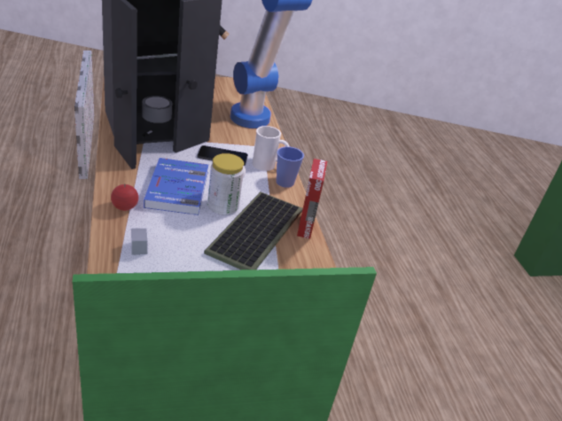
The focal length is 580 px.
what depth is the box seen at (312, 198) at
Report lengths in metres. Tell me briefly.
Maybe 1.41 meters.
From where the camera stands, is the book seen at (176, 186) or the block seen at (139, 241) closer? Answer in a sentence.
Pretty sure it's the block.
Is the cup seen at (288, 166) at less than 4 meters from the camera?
yes
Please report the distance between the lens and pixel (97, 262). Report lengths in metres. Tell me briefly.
Depth: 1.30 meters.
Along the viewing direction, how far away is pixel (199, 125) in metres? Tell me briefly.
Looks like 1.73 meters.
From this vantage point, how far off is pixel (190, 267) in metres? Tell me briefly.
Roughly 1.33 meters from the viewpoint.
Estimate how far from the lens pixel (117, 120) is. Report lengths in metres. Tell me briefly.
About 1.62 meters.
